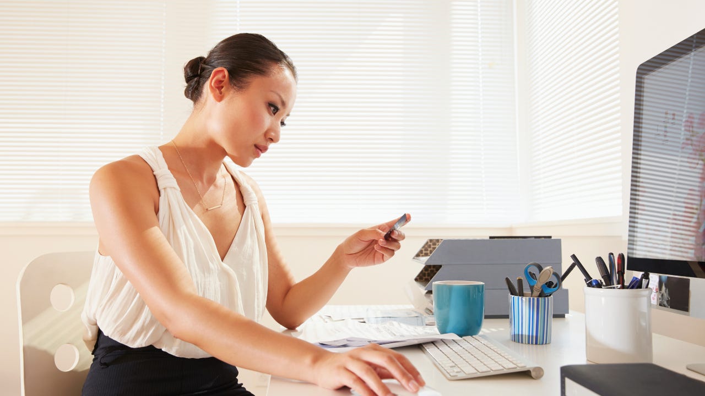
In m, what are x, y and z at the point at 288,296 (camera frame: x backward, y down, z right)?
(-1.23, 0.26, -0.17)

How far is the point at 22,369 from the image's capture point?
95 cm

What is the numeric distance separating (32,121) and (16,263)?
653 millimetres

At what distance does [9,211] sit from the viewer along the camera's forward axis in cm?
214

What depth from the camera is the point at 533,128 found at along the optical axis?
2.16 m

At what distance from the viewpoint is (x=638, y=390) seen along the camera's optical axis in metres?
0.41

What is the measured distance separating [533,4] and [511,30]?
6.3 inches

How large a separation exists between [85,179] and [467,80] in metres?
1.85

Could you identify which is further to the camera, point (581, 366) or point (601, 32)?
point (601, 32)

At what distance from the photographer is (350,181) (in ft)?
7.32

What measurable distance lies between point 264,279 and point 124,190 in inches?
16.9

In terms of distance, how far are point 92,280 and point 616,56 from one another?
1622 mm

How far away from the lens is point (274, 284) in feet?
4.23

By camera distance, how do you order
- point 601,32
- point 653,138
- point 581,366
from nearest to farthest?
1. point 581,366
2. point 653,138
3. point 601,32

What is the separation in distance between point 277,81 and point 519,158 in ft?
4.97

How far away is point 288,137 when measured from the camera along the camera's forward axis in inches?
87.8

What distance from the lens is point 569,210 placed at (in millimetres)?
1839

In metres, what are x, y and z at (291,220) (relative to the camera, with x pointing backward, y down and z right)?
(-2.19, 0.11, -0.28)

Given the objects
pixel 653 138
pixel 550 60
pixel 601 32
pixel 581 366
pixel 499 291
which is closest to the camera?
pixel 581 366

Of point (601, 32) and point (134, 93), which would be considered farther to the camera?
point (134, 93)

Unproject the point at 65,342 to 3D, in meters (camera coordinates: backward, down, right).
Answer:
(-1.06, 0.33, -0.64)

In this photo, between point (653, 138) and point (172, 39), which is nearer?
point (653, 138)

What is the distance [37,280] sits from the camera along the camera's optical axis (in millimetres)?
1030
